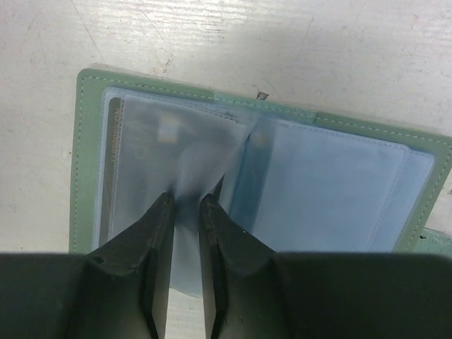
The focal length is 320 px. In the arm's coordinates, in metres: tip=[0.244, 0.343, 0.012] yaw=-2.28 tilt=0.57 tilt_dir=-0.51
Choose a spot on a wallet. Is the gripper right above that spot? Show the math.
Wallet: at (327, 179)
Where the gripper would land: (185, 199)
Error right in the picture ~ 0.062 m
Error up in the picture ~ 0.012 m
Picture right, in the arm's axes = (cos(yaw), sin(yaw)) = (cos(-2.28), sin(-2.28)) = (-0.651, -0.759)
Picture up, in the arm's axes = (-sin(yaw), cos(yaw)) = (0.759, -0.651)
Move = error right * picture right + error up * picture up = 0.062 * (-0.651, -0.759) + 0.012 * (0.759, -0.651) = (-0.031, -0.055) m
New position = tip + move = (0.244, 0.343) + (-0.031, -0.055) = (0.213, 0.288) m
Distance to move = sqrt((-0.031)**2 + (-0.055)**2) = 0.063 m
Lined up (within 0.02 m)? 0.063 >= 0.02, so no
